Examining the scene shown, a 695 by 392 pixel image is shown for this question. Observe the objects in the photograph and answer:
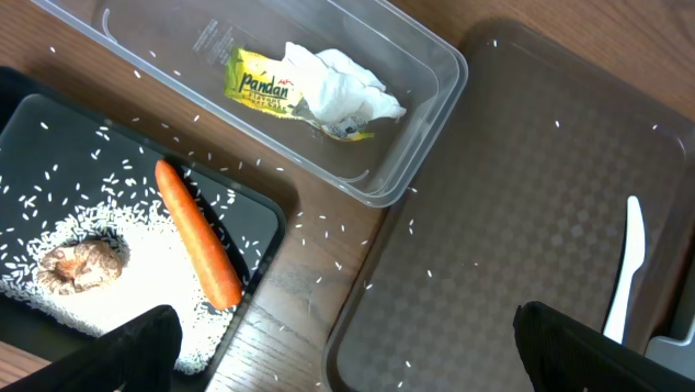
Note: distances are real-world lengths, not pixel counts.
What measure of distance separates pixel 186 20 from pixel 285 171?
0.171 meters

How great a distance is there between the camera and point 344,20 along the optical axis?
0.302m

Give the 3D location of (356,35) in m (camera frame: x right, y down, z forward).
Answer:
(0.008, -0.143, 0.317)

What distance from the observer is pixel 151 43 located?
13.00 inches

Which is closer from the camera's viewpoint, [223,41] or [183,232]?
[183,232]

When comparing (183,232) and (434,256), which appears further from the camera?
(434,256)

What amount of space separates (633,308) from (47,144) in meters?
0.593

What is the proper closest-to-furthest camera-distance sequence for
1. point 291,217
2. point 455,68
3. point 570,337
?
point 570,337 → point 455,68 → point 291,217

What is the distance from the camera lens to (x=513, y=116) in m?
0.364

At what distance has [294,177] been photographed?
1.107ft

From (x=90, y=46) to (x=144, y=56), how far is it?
4.6 centimetres

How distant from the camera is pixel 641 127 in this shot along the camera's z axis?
0.382 metres

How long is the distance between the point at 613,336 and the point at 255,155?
408mm

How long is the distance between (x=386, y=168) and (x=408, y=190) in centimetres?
4.3

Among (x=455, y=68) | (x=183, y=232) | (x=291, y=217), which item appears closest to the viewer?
(x=455, y=68)

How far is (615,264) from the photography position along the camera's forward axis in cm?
37.1

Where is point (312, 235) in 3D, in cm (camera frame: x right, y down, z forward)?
(-3.3, 3.7, 33.7)

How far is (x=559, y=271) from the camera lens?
364 mm

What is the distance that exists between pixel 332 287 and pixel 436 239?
11.1cm

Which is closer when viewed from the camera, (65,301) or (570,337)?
(570,337)

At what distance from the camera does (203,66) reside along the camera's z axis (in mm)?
334

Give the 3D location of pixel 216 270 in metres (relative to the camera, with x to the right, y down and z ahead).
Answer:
(-0.110, 0.063, 0.299)

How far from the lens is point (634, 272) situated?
14.64 inches
